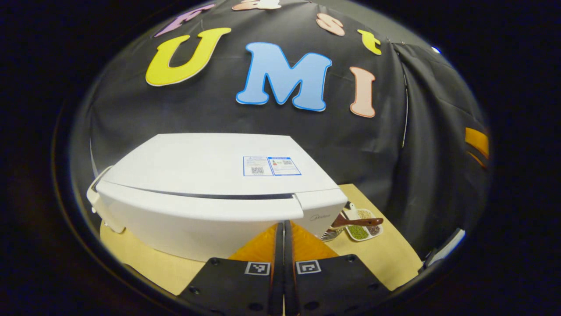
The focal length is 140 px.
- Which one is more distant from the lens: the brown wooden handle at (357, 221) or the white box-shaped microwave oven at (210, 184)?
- The brown wooden handle.
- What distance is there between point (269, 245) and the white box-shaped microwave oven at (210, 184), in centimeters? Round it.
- 12 centimeters.
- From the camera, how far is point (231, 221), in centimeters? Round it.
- 13 centimeters.
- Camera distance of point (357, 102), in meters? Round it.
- 0.54 meters.
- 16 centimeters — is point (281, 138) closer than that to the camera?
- No.
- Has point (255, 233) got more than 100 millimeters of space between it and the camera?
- Yes.
